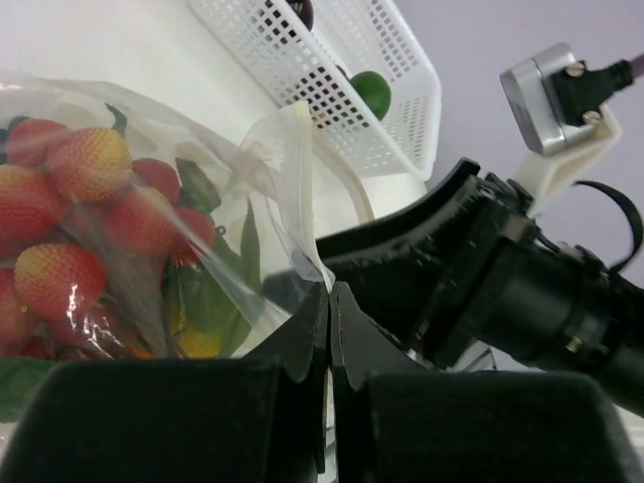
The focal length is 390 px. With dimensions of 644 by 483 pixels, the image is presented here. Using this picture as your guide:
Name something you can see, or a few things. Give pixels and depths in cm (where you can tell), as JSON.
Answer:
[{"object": "tub", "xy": [403, 132], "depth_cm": 55.0}, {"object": "bag", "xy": [152, 231], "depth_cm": 18.4}, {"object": "zip strip", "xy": [305, 161]}]

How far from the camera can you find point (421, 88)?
0.59 meters

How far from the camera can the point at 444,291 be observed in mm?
162

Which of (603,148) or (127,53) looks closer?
(603,148)

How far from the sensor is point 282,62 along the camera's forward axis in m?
0.40

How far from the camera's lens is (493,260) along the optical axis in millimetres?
158

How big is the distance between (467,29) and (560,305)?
2.143 feet

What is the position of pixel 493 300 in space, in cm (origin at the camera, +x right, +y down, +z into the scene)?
(6.9, 2.4, 16.3)

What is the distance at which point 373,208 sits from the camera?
1.805 ft

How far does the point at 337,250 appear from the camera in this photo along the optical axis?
216 millimetres

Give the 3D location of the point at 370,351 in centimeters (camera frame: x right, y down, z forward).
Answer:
(0.9, 2.3, 8.3)

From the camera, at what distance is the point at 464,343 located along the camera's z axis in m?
0.17

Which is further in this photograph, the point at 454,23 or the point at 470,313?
the point at 454,23

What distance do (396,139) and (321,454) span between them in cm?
51.1

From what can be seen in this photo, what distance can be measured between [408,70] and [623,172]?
1.120ft

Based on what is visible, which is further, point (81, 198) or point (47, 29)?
point (47, 29)

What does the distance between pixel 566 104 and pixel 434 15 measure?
0.67m

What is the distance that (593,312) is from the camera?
0.564 ft
